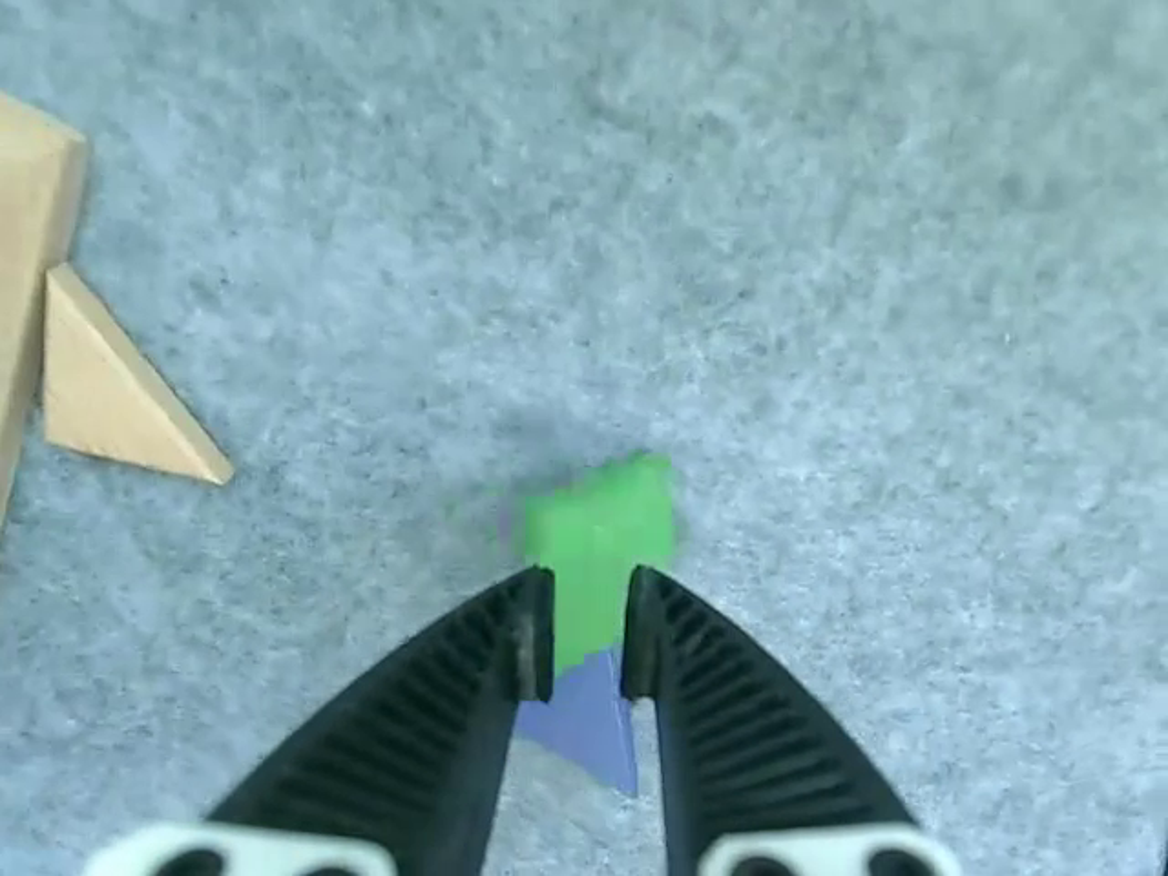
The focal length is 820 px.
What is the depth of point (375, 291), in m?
0.157
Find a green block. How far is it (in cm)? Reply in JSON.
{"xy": [606, 524], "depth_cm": 16.5}
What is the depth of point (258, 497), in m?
0.174
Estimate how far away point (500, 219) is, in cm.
15.2
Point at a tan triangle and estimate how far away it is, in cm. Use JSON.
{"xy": [112, 409], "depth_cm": 15.6}
